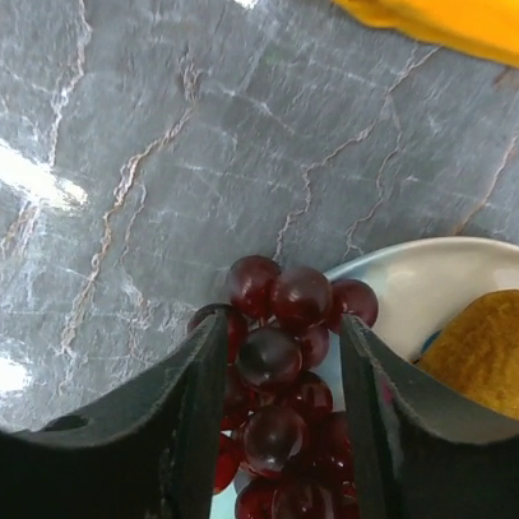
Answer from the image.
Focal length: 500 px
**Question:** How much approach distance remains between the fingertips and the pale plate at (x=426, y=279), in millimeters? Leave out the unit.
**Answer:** 37

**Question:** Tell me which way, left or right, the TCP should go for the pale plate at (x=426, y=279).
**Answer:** right

